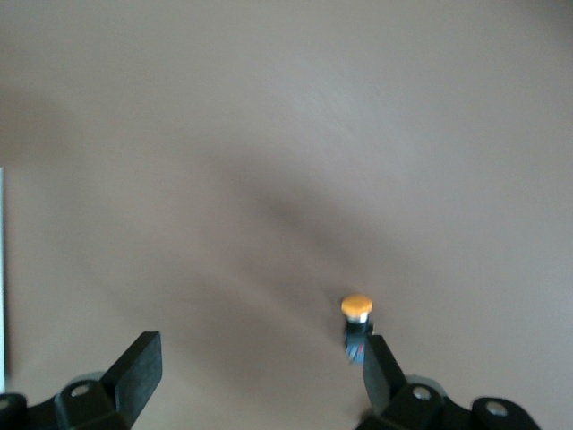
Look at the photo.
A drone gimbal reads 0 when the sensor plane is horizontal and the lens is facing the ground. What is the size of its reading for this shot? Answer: About 12°.
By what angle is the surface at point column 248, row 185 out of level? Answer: About 0°.
